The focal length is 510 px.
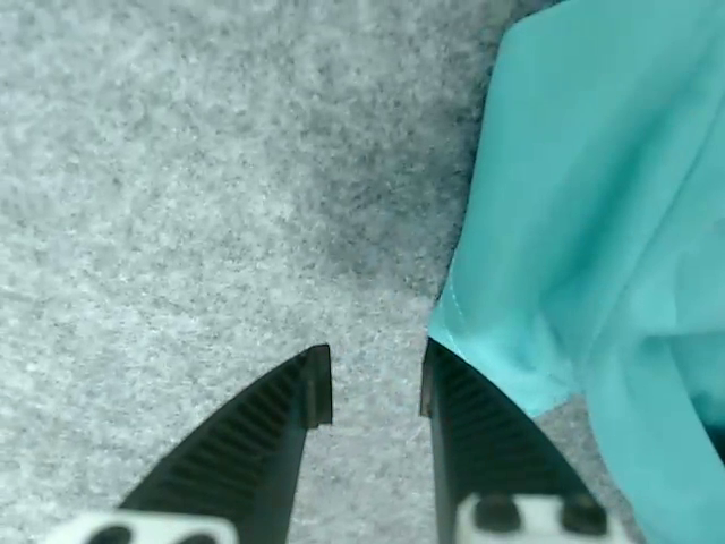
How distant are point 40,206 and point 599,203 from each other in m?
0.139

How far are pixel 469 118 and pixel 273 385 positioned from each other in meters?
0.077

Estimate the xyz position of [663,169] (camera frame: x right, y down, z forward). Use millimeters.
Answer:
(75, -26, 127)

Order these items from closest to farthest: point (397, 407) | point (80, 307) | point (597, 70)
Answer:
point (597, 70), point (80, 307), point (397, 407)

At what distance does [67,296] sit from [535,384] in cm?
13.1

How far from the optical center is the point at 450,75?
11.7cm

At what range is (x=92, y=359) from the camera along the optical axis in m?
0.149

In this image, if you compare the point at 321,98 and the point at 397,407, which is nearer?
the point at 321,98

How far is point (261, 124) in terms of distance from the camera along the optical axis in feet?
0.393

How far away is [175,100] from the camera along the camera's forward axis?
116 mm

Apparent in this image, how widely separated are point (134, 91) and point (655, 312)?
5.44 inches

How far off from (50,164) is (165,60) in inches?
1.51

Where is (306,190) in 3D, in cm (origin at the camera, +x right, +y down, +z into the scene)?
(-1.4, -2.1, 12.9)

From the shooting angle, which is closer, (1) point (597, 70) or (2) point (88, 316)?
(1) point (597, 70)

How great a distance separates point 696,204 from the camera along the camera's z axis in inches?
5.14

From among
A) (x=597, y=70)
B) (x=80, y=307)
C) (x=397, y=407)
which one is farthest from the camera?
(x=397, y=407)

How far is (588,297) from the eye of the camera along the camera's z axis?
13.9cm

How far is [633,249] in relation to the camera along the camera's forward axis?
129 mm

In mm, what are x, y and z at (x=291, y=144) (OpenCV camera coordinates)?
(-17, -31, 123)

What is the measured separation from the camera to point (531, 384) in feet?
0.473

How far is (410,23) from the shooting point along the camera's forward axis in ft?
0.366

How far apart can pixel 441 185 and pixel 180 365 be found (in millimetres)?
92

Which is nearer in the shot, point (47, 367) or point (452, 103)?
point (452, 103)
